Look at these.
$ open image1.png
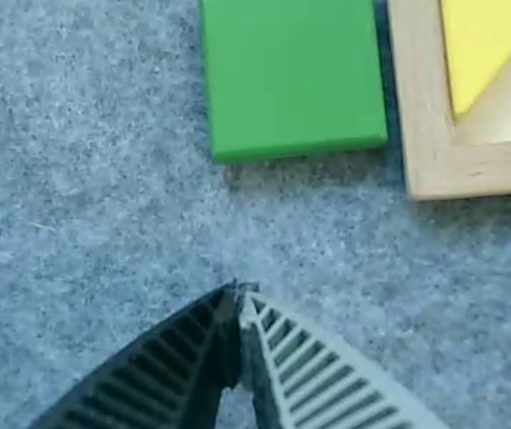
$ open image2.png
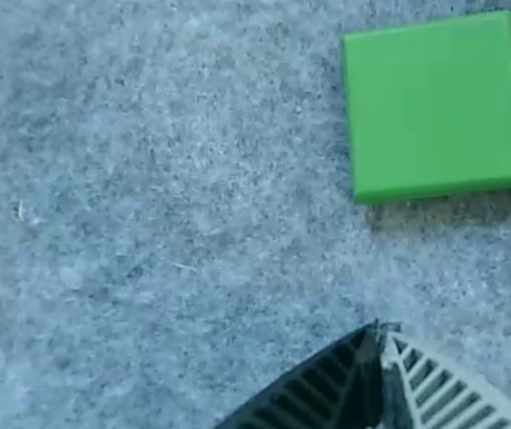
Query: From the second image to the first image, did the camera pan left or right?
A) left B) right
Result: B)
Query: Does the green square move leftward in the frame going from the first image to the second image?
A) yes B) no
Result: B)
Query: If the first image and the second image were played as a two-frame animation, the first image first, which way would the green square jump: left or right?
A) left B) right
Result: B)
